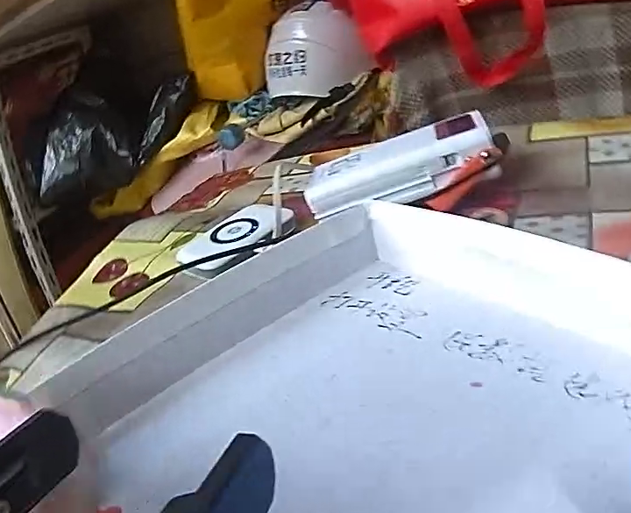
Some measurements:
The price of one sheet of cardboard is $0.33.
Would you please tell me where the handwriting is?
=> Inside the shallow white box
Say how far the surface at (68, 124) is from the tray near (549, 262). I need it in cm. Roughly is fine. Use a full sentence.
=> Between the surface at (68, 124) and the tray near (549, 262), the distance is 95 cm.
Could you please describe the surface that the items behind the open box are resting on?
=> They are resting on a colourful patterned covering with patchwork-like blocks and cherries on it.
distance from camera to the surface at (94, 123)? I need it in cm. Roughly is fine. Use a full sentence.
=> The distance from the camera to the surface at (94, 123) comes out to 92 cm.
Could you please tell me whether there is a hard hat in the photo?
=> Yes, there is a white hard hat in the background.
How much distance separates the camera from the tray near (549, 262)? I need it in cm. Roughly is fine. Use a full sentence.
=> The image puts the tray near (549, 262) at a depth of 23 cm.
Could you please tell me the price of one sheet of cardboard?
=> One sheet of cardboard costs $0.33.
